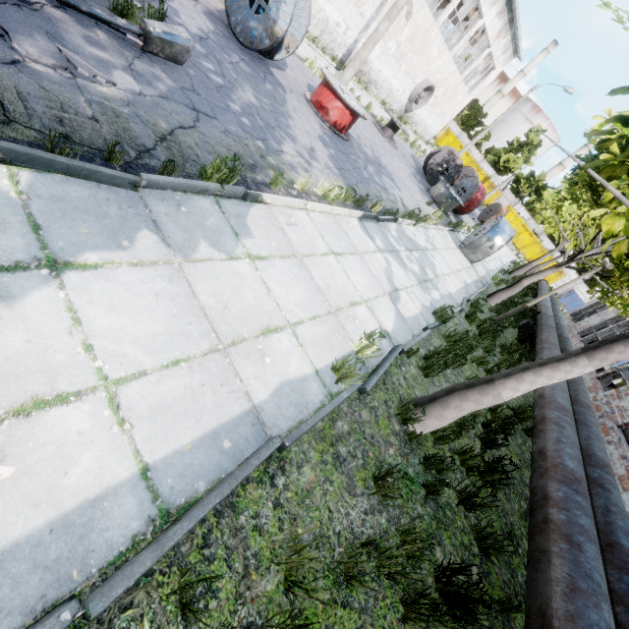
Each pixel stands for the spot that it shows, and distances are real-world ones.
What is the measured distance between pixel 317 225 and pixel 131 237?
3435mm

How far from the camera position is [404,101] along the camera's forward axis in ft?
84.2

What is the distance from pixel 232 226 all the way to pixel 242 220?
26cm

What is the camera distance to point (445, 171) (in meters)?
18.4

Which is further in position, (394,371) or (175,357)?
(394,371)

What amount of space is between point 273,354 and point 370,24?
2255 centimetres

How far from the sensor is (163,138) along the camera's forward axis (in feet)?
13.3

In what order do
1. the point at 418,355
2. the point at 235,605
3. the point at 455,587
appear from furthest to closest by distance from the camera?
1. the point at 418,355
2. the point at 455,587
3. the point at 235,605

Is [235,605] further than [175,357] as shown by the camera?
No

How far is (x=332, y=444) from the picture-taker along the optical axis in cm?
325

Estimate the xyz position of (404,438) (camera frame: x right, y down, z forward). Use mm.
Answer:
(1173, 1621, 4102)

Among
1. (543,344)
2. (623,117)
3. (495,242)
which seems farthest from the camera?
(495,242)

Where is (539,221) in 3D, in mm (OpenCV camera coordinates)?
(33606, -13898, 47062)

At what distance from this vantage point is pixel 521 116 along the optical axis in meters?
68.7

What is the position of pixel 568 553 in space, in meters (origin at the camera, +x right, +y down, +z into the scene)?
(2.29, 2.16, 2.84)

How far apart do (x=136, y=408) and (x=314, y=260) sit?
338cm

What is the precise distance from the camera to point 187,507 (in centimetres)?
212

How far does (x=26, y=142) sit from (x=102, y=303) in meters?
1.69

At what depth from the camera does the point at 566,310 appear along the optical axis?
40.2 metres

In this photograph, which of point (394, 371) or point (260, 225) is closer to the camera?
point (260, 225)

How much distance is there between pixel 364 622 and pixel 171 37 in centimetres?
770

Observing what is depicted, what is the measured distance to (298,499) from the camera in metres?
2.67

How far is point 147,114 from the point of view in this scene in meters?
4.11
